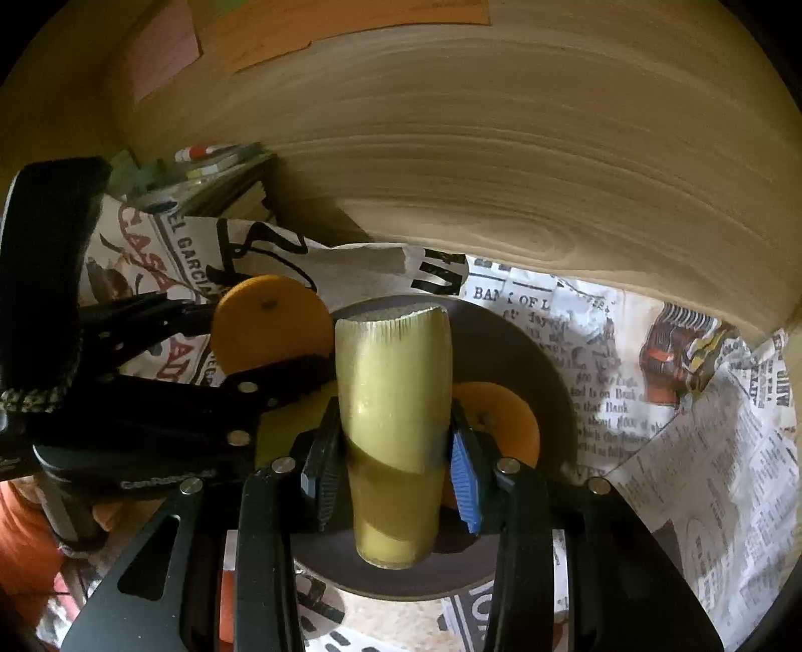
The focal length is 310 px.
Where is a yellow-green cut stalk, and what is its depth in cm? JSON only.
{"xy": [393, 400], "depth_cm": 8.4}
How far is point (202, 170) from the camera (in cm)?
19.8
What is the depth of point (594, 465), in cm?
14.6
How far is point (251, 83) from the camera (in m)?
0.171
